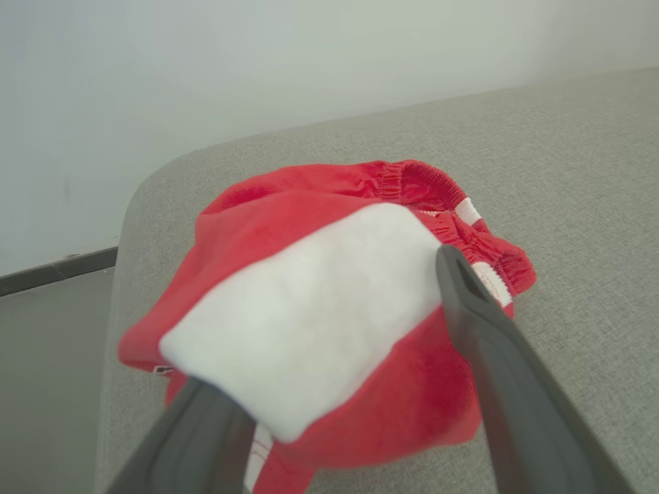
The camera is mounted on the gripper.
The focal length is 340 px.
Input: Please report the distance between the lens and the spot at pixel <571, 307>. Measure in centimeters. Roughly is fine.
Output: 20 cm
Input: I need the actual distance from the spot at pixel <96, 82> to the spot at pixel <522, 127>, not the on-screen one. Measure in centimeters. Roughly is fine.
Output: 56 cm
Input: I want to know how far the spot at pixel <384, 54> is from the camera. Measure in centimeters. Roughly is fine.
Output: 58 cm
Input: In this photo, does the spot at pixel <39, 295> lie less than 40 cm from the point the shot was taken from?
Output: no
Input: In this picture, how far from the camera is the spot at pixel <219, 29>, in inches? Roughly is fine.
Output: 20 in
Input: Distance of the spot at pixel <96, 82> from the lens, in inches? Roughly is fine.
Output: 20 in
